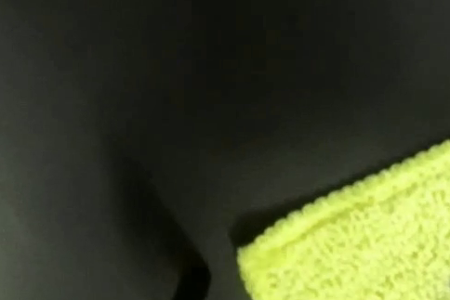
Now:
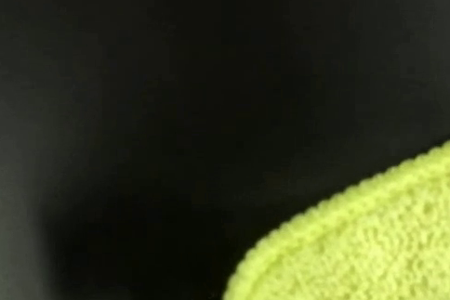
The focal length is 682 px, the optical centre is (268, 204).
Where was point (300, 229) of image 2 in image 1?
[372, 188]
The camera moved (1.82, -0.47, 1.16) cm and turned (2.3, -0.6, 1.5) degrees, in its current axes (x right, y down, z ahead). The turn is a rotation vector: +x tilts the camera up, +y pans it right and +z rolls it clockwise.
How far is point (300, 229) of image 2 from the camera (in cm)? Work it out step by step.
In image 1: (372, 188)
Lens distortion: small
Corrected for the turn = (372, 188) rotated by (-2.3, 0.6, -1.5) degrees = (379, 213)
Shift in x = 379 - 300 = 79 px
Pixels from centre = 379 - 268 = 111 px
Depth = (focal length × move right - pixels from centre × move ahead) / shift = (682 × 1.82 - 111 × 1.16) / 79 = (1241.24 - 128.76) / 79 = 1112.48 / 79 = 14.1 cm
